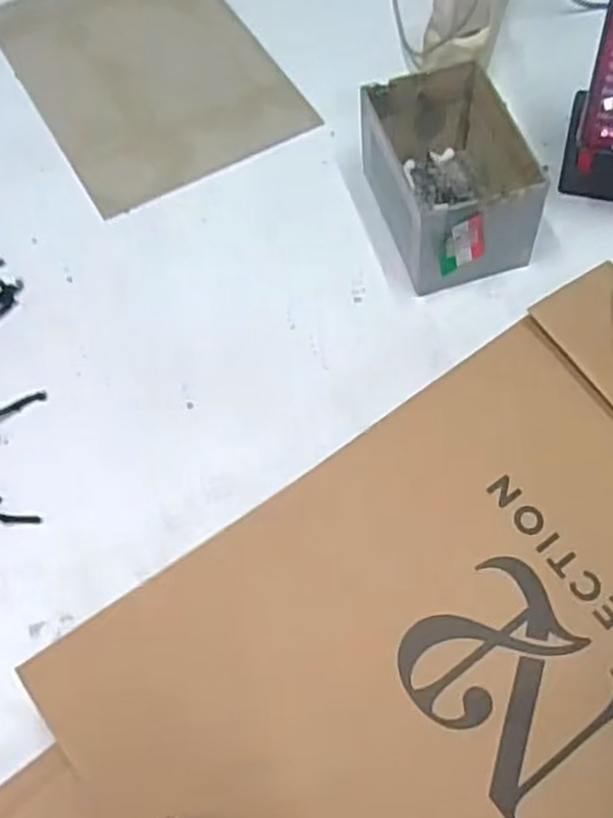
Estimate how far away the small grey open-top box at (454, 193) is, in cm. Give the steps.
Edges: (425, 71), (485, 278)
Actual span ≈ 16.8 cm
Apparent span = √((485 - 425)² + (278 - 71)²) = 216 px
Focal length ≈ 720 px
Depth = focal length · actual span / apparent span = 720 · 16.8 / 216 = 56.0 cm
